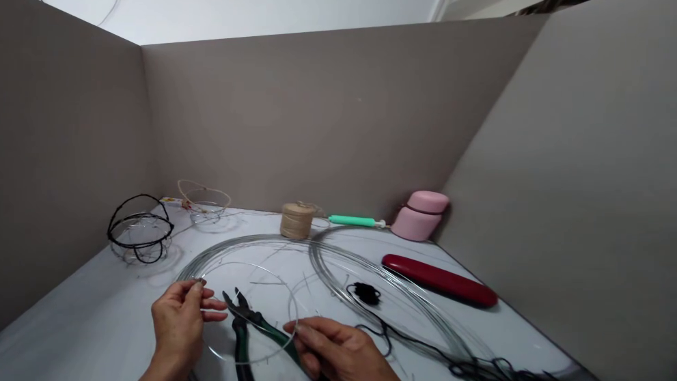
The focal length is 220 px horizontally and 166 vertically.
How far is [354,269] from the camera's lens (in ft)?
1.83

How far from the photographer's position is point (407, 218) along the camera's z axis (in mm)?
755

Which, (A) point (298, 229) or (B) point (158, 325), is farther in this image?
(A) point (298, 229)

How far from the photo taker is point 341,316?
42.9 centimetres

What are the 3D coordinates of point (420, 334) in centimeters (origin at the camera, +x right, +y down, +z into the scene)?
(10.5, 29.3, 46.5)

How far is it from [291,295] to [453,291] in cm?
30.1

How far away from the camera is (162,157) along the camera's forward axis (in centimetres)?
55.6

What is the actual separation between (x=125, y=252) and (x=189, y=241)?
0.504 ft

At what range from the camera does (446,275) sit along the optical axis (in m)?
0.61

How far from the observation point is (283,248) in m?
0.56

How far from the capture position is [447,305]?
1.808 ft

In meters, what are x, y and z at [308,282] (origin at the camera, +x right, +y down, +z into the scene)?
(-0.056, 0.241, 0.476)

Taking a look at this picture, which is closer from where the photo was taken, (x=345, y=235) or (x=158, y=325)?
(x=158, y=325)

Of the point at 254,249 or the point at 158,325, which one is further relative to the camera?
the point at 254,249

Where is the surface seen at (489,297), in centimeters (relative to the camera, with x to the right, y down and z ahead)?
(22.8, 24.8, 59.1)

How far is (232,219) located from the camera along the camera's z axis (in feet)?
2.02

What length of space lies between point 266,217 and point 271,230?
79mm

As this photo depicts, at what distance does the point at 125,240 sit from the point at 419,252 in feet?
2.37

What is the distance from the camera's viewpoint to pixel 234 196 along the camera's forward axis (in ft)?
2.81

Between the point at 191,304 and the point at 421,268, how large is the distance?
1.613 feet

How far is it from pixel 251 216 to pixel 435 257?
444 mm
